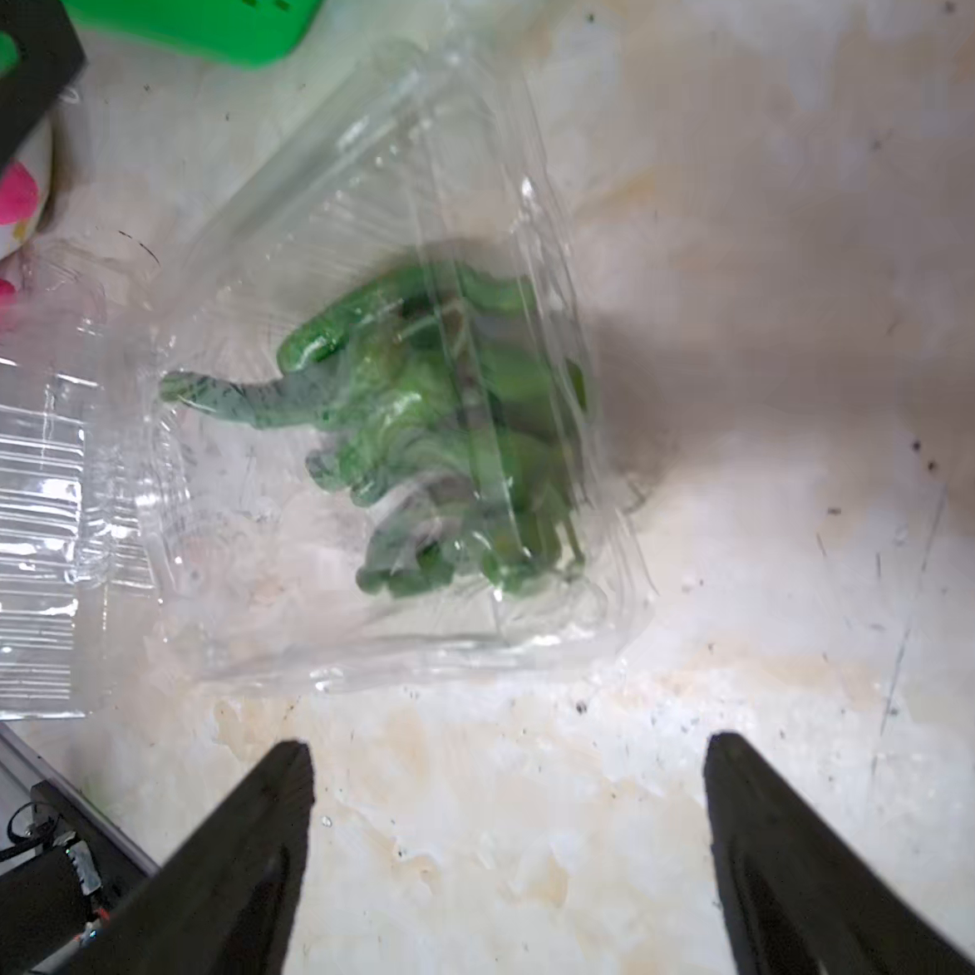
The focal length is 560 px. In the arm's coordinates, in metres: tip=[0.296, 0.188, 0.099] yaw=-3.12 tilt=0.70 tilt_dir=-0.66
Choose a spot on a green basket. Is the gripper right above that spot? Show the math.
Green basket: at (243, 21)
Going straight down, the gripper lands at: (663, 634)
Gap right in the picture ≈ -0.147 m
Gap up in the picture ≈ 0.199 m
Picture right, in the arm's axes = (cos(yaw), sin(yaw)) = (cos(-3.12), sin(-3.12)) = (-1.000, -0.022)
Picture up, in the arm's axes = (-sin(yaw), cos(yaw)) = (0.022, -1.000)
Move = gap right · picture right + gap up · picture up = -0.147 · (-1.000, -0.022) + 0.199 · (0.022, -1.000) = (0.151, -0.196) m
Goal = tip + move = (0.296, 0.188) + (0.151, -0.196) = (0.447, -0.008) m
Distance to move = √(0.151² + (-0.196)²) = 0.247 m
Lined up (within 0.02 m)? 0.247 ≥ 0.02, so no
